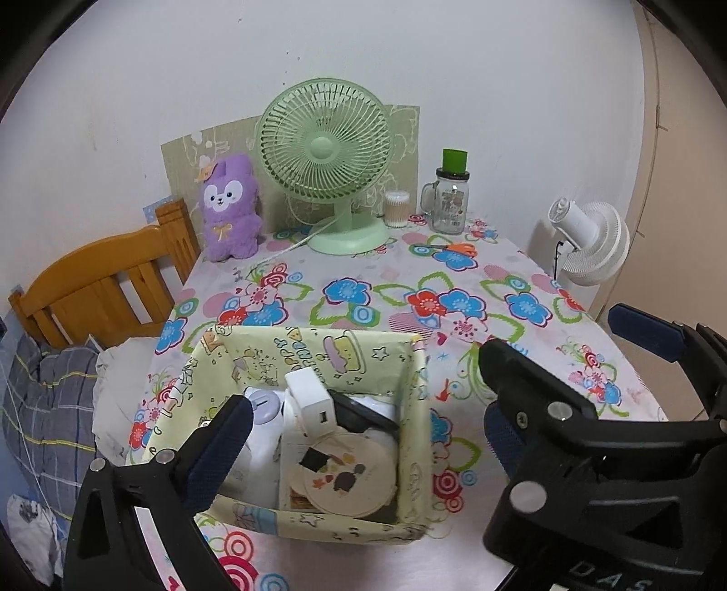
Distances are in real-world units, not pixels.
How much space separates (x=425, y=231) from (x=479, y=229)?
0.14 m

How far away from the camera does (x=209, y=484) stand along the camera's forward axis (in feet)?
0.23

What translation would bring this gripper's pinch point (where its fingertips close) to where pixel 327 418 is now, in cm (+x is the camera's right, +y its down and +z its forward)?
(-3.0, 4.3, 7.6)

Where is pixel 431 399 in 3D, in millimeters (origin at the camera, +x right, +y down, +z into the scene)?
(70, 87, 283)

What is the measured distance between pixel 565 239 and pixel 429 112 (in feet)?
1.75

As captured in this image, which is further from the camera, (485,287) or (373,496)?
(485,287)

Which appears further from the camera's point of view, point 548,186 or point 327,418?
point 548,186

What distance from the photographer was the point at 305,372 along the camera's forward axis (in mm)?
226

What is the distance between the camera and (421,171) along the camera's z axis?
61.0 centimetres

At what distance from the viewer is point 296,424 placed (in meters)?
0.23

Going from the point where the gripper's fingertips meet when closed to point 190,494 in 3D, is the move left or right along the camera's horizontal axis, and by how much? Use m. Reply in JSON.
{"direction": "left", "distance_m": 0.051}

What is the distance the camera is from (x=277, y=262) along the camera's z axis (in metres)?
0.51

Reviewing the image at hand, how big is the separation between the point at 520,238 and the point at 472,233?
0.35 meters

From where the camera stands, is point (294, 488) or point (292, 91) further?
point (292, 91)

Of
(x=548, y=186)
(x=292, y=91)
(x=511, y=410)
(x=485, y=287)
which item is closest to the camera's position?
(x=511, y=410)

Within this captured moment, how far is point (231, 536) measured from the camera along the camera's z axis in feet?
0.56

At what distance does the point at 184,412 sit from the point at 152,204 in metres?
0.59

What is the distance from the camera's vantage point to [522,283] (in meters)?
0.44

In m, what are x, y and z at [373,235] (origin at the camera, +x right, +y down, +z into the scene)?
(0.015, -0.163, 0.540)

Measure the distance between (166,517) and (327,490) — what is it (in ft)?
0.53

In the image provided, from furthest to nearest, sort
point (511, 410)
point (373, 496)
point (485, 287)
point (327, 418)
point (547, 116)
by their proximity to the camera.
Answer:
point (547, 116) → point (485, 287) → point (327, 418) → point (373, 496) → point (511, 410)

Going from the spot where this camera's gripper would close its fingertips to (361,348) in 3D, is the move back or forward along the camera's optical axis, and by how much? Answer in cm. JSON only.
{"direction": "forward", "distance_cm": 9.8}

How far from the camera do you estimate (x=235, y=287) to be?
1.504 ft

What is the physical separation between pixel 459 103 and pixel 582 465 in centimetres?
73.8

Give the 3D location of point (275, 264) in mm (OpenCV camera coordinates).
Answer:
(-172, -102, 507)

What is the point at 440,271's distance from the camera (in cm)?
46.8

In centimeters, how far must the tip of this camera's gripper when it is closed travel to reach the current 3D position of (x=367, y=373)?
11.4
